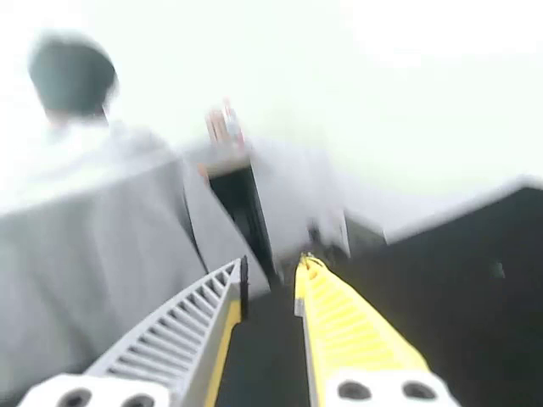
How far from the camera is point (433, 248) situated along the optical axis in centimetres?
66.2

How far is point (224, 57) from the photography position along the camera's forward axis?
2108mm

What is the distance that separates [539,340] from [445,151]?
0.689m

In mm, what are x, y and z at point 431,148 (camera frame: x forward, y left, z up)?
(1080, -471, 139)

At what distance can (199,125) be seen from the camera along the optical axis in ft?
7.160

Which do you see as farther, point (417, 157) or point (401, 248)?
point (417, 157)

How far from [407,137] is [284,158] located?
3.006ft

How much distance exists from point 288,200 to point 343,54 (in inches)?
38.22

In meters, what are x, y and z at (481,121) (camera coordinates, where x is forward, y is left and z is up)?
(0.906, -0.512, 0.180)

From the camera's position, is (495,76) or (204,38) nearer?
(495,76)

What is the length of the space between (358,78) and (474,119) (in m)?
0.480

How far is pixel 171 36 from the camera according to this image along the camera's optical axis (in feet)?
6.703

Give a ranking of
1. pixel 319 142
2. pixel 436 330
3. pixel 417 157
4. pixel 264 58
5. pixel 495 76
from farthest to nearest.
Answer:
pixel 264 58, pixel 319 142, pixel 417 157, pixel 495 76, pixel 436 330

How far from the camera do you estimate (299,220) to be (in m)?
2.203

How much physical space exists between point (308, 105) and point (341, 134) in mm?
253

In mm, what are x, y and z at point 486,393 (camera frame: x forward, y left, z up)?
(392, -228, -198)

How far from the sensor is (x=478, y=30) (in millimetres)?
852

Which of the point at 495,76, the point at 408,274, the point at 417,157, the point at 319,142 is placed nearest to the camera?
the point at 408,274

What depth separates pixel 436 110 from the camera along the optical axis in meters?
1.029

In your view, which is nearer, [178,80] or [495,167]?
[495,167]

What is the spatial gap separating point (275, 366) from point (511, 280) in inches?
13.67

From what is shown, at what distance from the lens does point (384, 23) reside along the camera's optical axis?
1.124 m

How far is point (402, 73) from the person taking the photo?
3.652 feet
